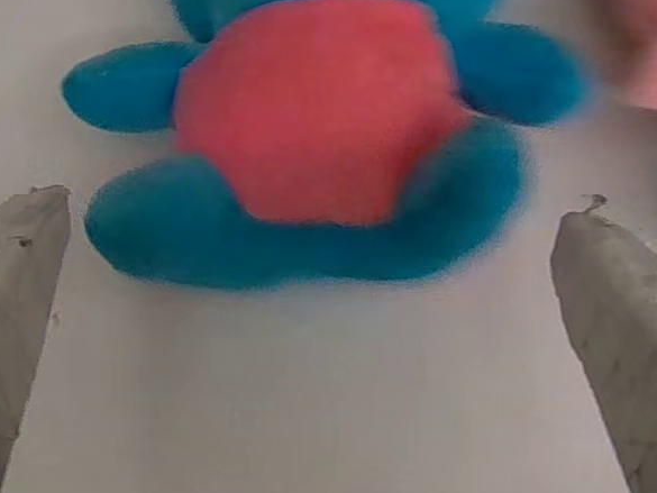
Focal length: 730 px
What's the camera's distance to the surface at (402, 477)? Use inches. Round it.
Approximately 9 inches

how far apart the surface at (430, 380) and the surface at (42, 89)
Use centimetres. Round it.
Approximately 18 centimetres

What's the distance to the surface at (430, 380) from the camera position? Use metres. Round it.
Approximately 0.24 metres

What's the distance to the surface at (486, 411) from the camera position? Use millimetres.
Approximately 235 millimetres

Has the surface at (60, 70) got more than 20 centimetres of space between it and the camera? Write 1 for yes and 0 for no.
1

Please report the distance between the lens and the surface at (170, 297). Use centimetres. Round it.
Approximately 24 centimetres

